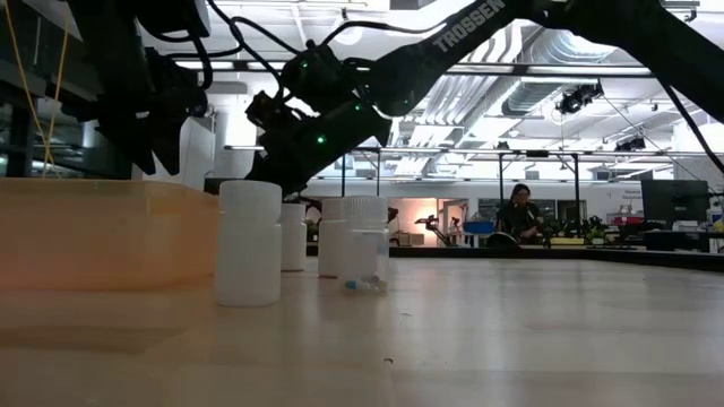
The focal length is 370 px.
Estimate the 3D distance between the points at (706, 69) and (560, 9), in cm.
17.2
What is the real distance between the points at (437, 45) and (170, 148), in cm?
33.4
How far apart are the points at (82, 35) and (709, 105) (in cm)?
67.1
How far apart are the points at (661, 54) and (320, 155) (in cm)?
38.6
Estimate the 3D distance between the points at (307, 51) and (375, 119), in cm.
11.9
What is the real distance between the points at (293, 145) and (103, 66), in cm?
22.8
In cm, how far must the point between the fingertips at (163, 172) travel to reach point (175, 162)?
3.7
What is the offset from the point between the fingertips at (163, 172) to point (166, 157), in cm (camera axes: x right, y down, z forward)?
2.3, -1.4, -3.5
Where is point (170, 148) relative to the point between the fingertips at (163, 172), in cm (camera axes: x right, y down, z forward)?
2.7, -2.5, -3.5
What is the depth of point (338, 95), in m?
0.46
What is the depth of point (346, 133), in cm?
43.4
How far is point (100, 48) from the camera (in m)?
0.38
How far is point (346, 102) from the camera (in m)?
0.44
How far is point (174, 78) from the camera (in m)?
0.44
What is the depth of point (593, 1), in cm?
40.1
